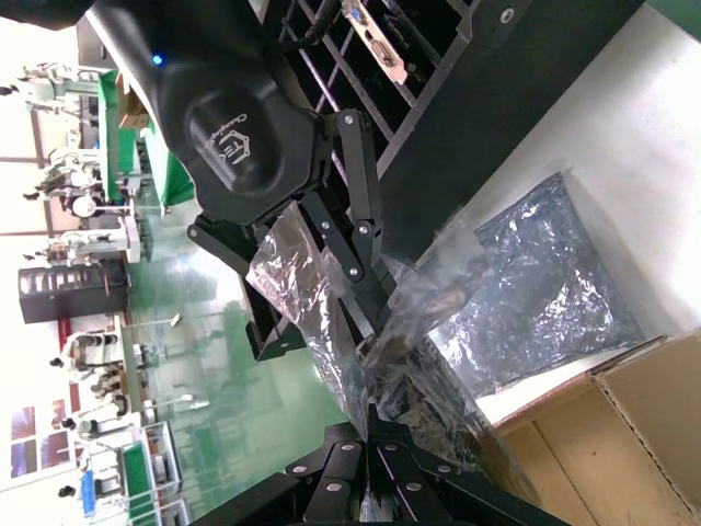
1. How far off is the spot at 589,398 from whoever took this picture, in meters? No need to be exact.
Maybe 0.39 meters.
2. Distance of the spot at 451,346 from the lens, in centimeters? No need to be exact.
The depth is 50 centimeters.
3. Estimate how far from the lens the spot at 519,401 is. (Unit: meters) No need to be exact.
The camera is 0.44 meters from the spot at 519,401.
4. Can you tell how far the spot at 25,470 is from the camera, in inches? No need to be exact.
That's 221 inches.
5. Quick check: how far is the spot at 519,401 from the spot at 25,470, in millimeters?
Close to 7287 millimeters.
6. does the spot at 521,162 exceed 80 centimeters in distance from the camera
no
